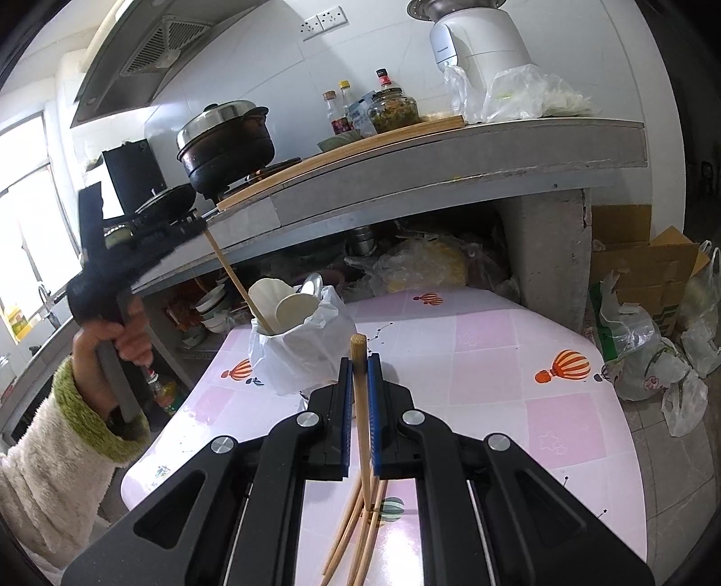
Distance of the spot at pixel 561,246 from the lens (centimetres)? 36
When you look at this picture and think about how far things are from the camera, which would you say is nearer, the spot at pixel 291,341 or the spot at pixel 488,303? spot at pixel 291,341
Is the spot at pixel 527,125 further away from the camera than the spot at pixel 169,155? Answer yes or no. No.
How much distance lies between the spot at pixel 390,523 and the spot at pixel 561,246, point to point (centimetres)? 46
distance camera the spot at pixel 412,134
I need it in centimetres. 32
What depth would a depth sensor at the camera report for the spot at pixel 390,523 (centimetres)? 22
